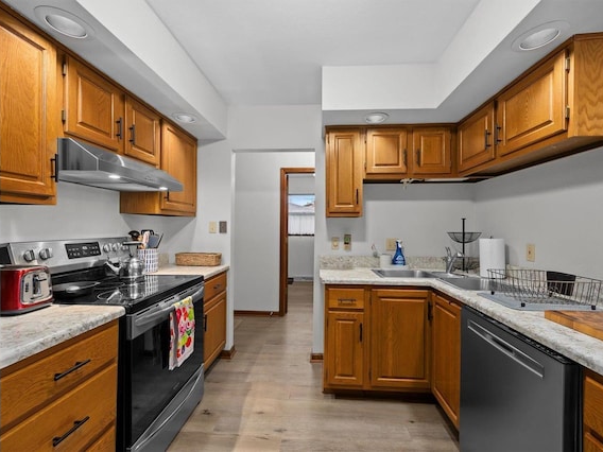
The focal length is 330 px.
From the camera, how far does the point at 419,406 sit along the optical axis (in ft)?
7.55

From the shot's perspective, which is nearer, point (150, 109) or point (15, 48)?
point (15, 48)

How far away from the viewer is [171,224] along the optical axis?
3225mm

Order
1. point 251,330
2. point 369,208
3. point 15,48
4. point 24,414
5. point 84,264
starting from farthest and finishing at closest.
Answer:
point 251,330
point 369,208
point 84,264
point 15,48
point 24,414

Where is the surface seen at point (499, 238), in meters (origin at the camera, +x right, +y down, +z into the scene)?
(1.53, 0.09, 2.52)

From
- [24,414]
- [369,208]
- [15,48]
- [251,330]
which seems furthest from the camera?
[251,330]

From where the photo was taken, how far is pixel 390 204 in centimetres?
306

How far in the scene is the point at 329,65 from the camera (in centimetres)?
242

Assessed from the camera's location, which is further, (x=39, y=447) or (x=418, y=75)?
(x=418, y=75)

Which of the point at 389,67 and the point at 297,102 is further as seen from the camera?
the point at 297,102

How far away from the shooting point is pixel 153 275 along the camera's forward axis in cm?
242

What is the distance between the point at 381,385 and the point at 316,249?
4.15 ft

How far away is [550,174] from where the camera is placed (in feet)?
6.48

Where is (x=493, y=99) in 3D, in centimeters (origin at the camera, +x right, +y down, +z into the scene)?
(126, -83, 214)

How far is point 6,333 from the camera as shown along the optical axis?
3.54ft

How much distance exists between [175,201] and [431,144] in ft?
7.17

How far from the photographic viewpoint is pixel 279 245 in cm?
458

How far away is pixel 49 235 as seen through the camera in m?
1.92

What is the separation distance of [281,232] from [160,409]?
298 cm

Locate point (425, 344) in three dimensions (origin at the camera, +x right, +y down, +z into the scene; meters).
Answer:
(0.87, 0.83, 2.30)

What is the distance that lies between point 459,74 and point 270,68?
132cm

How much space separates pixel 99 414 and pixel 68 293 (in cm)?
60

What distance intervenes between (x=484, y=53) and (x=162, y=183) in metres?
2.05
